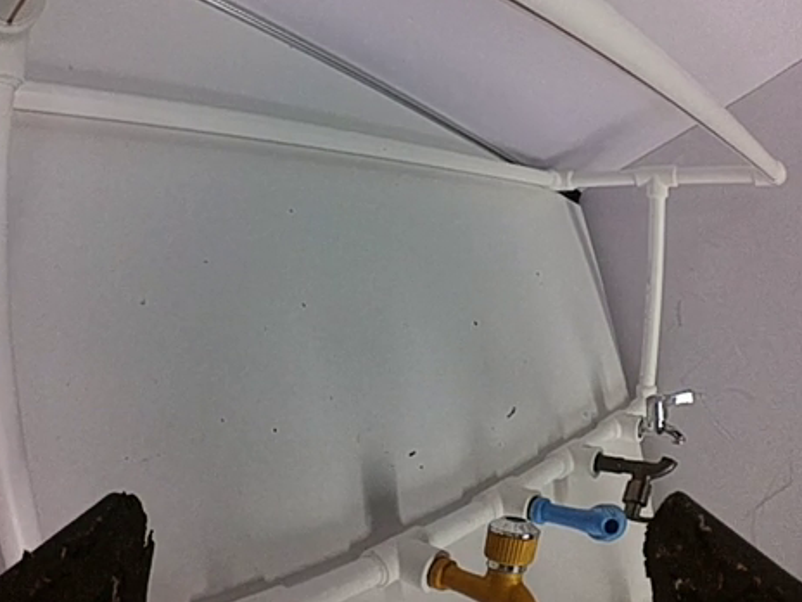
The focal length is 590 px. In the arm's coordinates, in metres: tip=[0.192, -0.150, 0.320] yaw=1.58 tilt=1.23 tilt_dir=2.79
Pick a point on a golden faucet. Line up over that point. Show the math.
Golden faucet: pixel (498, 589)
Where the gripper would land: (40, 540)
Gap right in the picture ~ 0.281 m
Gap up in the picture ~ -0.004 m
Picture right, in the arm's axes = (cos(yaw), sin(yaw)) = (cos(1.58), sin(1.58)) = (-0.009, 1.000)
Picture up, in the arm's axes = (-sin(yaw), cos(yaw)) = (-1.000, -0.009)
Move = gap right * picture right + gap up * picture up = 0.281 * (-0.009, 1.000) + (-0.004) * (-1.000, -0.009) = (0.001, 0.281) m
Goal = tip + move = (0.192, -0.150) + (0.001, 0.281) = (0.193, 0.131) m
Length of the move = sqrt(0.001**2 + 0.281**2) = 0.281 m
Already lined up (within 0.02 m)? 0.281 >= 0.02, so no
